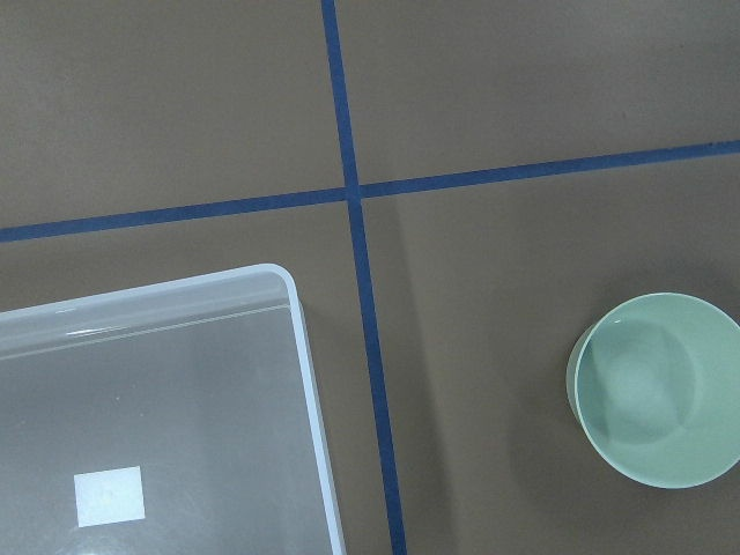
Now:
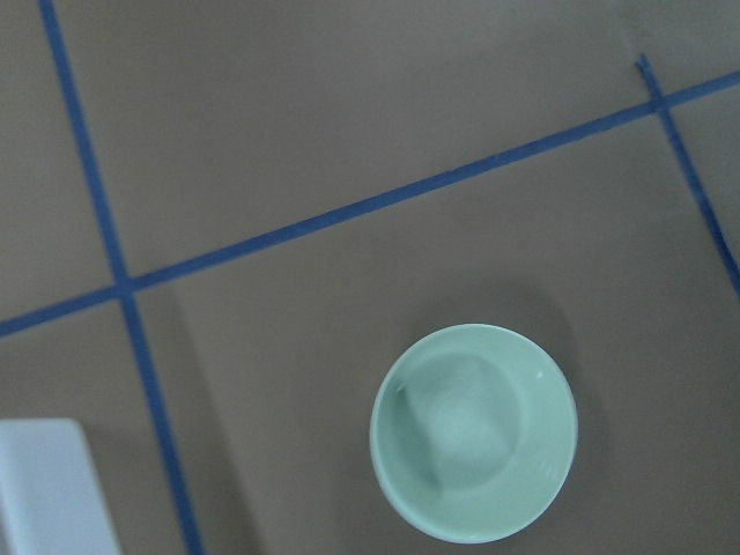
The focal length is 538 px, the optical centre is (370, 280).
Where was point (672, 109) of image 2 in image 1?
out of view
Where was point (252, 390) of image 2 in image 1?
[449, 310]
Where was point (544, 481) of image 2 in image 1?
[713, 453]
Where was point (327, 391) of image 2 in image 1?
[517, 327]
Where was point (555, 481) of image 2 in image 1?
[727, 454]
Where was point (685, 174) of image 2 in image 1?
out of view
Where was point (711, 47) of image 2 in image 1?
out of view
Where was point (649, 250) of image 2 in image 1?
out of view
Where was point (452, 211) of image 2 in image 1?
[666, 186]
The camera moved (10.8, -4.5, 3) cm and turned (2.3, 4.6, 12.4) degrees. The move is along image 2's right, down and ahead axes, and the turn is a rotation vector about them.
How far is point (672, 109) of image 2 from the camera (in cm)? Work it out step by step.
Same point in image 1: out of view, so can't triangulate
Depth ≈ 40.1 cm
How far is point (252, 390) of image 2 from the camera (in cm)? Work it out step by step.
Same point in image 1: (449, 310)
Lens distortion: small
Corrected for the turn = (449, 310) rotated by (-2.3, -4.6, -12.4) degrees = (413, 318)
Shift in x = 413 − 252 = 161 px
Pixels from centre = 413 − 370 = 43 px
Depth = (focal length × move right − pixels from centre × move ahead) ÷ shift = (538 × 10.8 − 43 × 3) ÷ 161 = (5810.4 − 129) ÷ 161 = 5681.4 ÷ 161 = 35.3 cm
